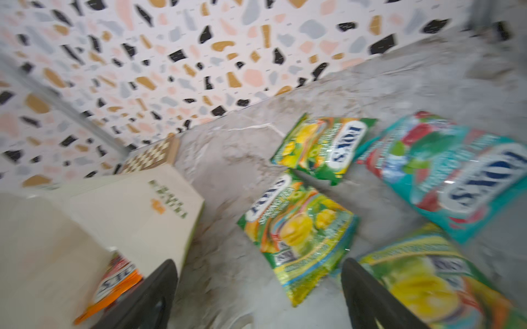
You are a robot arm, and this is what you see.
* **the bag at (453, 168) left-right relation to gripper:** right
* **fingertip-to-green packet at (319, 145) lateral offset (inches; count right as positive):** 4
